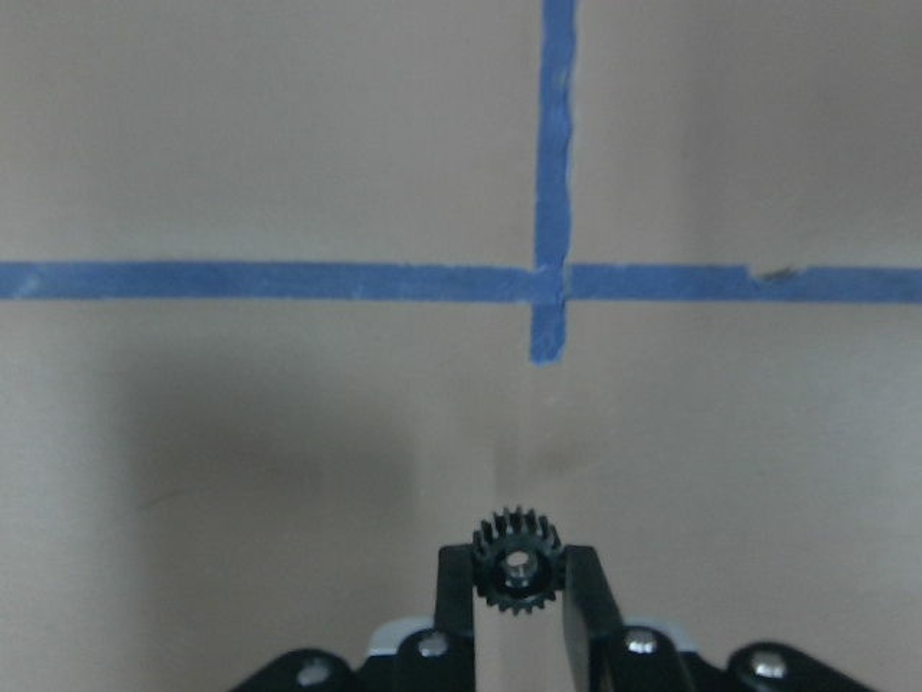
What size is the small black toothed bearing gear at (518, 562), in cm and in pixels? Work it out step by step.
True size ~ 2.2 cm
Endpoints: (515, 511), (521, 609)
Apparent size = sqrt((521 - 515)**2 + (609 - 511)**2) = 98 px
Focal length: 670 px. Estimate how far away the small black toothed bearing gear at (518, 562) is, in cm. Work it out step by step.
Depth = focal length * true size / apparent size = 670 * 2.2 / 98 = 15.0 cm
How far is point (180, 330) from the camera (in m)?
0.19
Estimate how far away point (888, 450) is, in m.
0.20
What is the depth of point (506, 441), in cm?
19.9
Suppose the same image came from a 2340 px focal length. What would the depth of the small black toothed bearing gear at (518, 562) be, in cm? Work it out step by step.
Depth = focal length * true size / apparent size = 2340 * 2.2 / 98 = 52.5 cm
